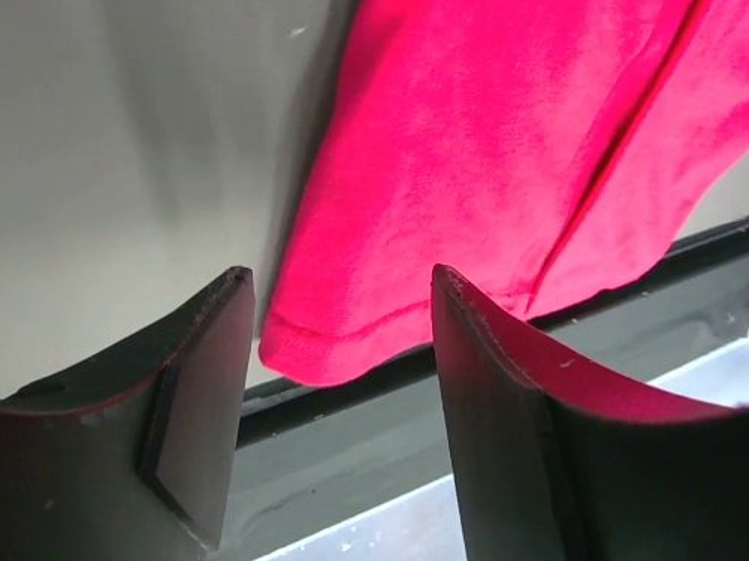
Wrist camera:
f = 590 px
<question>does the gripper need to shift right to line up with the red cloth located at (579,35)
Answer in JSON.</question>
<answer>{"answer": true}</answer>
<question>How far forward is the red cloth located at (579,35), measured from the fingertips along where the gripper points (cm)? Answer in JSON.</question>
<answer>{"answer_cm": 7.0}</answer>
